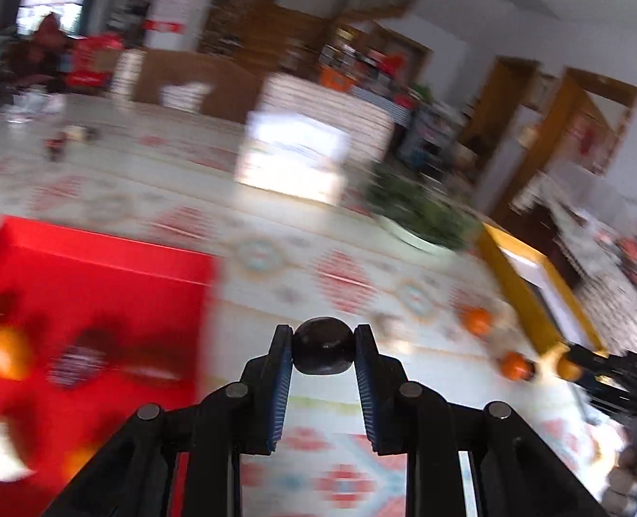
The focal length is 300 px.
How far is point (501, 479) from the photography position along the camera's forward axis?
3.9 cm

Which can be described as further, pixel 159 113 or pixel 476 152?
pixel 476 152

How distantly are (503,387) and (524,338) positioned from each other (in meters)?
0.132

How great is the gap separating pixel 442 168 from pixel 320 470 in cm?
398.7

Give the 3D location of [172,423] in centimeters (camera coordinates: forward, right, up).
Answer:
(6.4, -4.0, -4.5)

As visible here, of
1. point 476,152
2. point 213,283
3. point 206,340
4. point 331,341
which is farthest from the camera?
point 476,152

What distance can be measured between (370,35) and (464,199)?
277.4 cm

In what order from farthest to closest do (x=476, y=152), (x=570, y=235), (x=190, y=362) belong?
1. (x=476, y=152)
2. (x=570, y=235)
3. (x=190, y=362)

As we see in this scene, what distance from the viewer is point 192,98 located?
0.724 m

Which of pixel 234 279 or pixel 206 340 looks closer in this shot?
pixel 206 340

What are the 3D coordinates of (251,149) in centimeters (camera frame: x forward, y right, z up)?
(36.1, -8.8, 14.3)

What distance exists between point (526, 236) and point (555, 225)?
23.3 centimetres

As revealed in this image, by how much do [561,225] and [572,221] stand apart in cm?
8.3

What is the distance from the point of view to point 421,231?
424 mm

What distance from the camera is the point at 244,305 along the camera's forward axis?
24.0 cm

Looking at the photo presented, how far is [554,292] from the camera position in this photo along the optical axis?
20.00 inches

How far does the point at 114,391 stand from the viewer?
0.141 m

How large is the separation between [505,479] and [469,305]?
363mm

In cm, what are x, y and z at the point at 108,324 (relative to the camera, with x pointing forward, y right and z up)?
(17.2, -15.4, -4.8)

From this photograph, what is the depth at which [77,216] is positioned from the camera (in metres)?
0.235

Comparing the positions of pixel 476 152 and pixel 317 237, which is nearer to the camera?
pixel 317 237

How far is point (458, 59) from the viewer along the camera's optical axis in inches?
141.93

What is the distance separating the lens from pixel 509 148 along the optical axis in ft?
8.029
